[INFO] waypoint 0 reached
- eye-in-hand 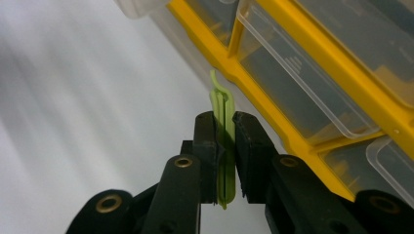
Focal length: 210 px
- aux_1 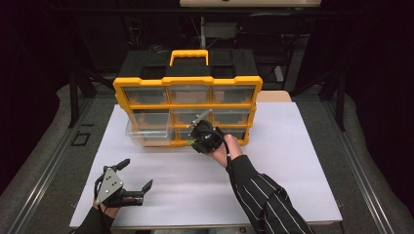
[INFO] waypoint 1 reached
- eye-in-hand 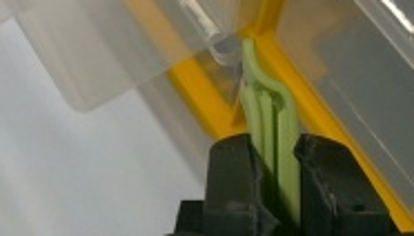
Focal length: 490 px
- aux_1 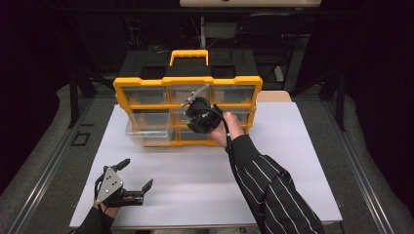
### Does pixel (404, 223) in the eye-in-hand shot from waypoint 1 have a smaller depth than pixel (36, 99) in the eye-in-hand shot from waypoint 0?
Yes

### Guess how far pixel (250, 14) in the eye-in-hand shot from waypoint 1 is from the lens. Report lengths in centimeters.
19.2 centimetres

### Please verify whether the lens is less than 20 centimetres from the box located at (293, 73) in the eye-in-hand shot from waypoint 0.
Yes

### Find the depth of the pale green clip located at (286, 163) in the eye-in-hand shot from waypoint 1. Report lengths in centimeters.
8.7 centimetres

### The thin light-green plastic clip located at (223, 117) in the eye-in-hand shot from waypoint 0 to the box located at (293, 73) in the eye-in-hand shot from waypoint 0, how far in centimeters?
7.3 centimetres

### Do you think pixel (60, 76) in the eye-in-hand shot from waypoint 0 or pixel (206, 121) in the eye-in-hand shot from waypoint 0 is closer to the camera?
Pixel (206, 121) in the eye-in-hand shot from waypoint 0

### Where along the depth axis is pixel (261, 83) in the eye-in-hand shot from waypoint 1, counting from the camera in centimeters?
8.7 centimetres

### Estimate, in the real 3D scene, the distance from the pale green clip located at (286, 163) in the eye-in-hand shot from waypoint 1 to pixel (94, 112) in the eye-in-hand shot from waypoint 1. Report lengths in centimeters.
24.2 centimetres

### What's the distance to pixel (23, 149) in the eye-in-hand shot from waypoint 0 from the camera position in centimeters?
20.8 centimetres

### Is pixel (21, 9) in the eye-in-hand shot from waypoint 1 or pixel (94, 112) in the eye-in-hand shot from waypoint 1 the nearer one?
Pixel (21, 9) in the eye-in-hand shot from waypoint 1

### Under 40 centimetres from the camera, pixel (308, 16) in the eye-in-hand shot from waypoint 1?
Yes

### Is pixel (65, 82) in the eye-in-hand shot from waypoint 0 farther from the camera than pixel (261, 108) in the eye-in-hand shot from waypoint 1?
Yes

